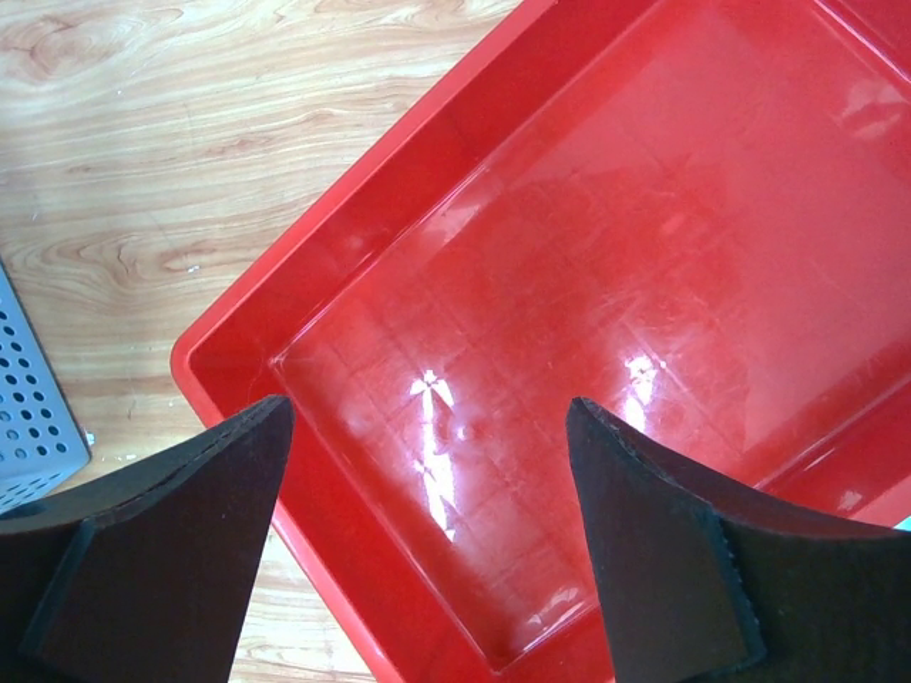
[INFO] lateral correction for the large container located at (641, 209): right
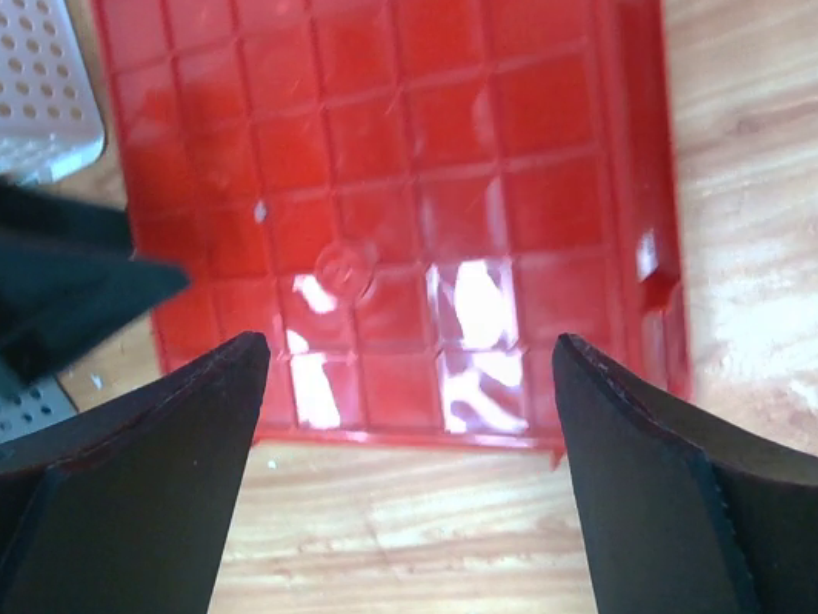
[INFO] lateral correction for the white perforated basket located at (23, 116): left
